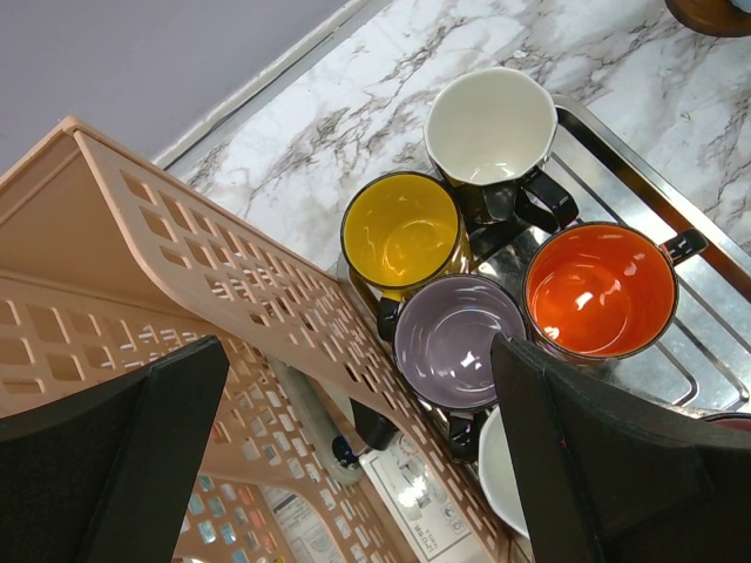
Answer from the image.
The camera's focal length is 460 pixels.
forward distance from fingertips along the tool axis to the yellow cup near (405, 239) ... 20.9 centimetres
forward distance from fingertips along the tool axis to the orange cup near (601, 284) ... 14.2 centimetres
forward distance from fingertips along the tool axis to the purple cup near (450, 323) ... 13.6 centimetres
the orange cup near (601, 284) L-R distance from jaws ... right by 17.7 centimetres
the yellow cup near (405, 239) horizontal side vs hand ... right
